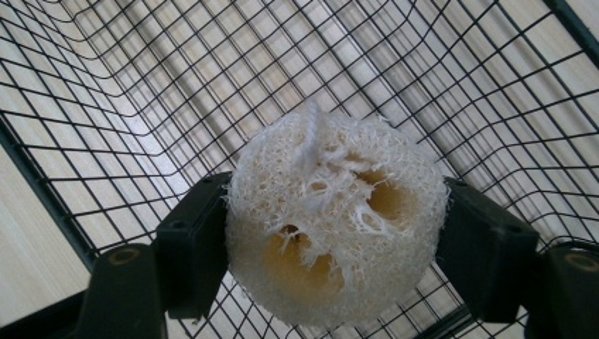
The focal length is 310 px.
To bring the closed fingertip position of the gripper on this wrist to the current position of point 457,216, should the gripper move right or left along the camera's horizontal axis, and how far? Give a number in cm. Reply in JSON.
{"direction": "right", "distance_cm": 3.1}

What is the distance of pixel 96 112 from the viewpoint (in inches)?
6.79

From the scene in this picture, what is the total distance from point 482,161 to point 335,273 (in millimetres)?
120

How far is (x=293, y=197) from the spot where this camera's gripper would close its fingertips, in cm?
4.7

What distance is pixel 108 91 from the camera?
172mm

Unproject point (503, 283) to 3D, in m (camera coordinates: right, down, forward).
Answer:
(0.044, 0.024, 0.065)

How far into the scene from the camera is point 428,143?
15.6cm

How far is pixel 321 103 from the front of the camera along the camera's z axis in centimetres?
16.1

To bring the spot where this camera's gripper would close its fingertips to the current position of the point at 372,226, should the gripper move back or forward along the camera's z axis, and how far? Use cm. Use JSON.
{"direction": "back", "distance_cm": 4.3}

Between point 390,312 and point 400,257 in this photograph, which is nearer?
point 400,257

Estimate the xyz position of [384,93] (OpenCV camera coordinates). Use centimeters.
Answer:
(4.4, -3.9, 15.8)

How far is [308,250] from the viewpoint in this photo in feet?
0.232

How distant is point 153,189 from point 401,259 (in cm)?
14.4

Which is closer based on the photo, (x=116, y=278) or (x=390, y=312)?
(x=116, y=278)

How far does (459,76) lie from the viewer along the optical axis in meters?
0.154

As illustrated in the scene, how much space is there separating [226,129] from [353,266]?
0.117 meters

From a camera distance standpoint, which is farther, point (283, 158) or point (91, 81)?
point (91, 81)

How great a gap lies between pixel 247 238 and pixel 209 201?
0.015 m

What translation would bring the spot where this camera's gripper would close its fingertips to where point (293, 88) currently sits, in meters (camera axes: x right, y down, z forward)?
(-0.012, -0.049, 0.049)

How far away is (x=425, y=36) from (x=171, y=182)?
5.94 inches

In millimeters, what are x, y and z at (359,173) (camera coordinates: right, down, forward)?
(13, 1, 68)

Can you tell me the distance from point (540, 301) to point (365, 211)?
3.8 cm

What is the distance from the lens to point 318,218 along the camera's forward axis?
68 mm

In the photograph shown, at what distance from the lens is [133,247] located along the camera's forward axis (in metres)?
0.066

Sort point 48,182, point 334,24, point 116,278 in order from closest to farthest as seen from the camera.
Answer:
point 116,278 → point 48,182 → point 334,24

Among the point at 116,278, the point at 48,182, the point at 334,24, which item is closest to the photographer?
the point at 116,278

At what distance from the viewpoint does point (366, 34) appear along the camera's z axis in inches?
6.23
